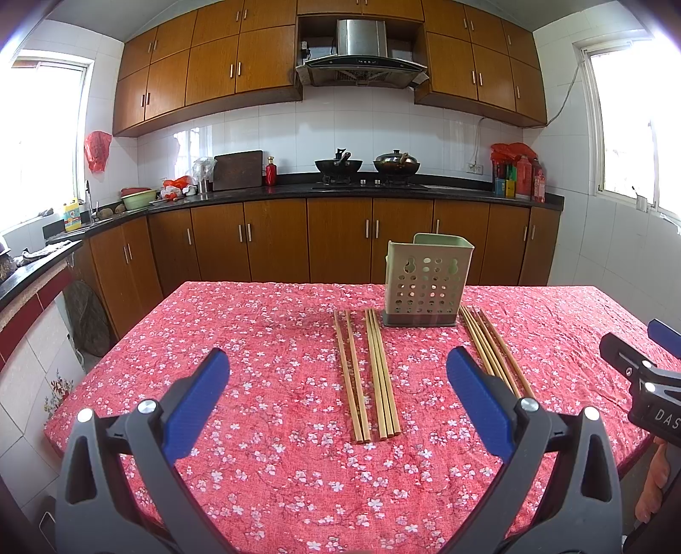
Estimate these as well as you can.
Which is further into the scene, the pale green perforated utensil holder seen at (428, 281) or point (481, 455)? pale green perforated utensil holder seen at (428, 281)
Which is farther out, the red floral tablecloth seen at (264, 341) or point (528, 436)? red floral tablecloth seen at (264, 341)
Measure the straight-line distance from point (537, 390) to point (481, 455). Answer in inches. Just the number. 5.5
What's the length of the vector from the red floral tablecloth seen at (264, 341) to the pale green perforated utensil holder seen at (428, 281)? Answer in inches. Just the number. 10.5
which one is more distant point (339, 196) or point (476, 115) point (476, 115)
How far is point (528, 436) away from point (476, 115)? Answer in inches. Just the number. 96.5
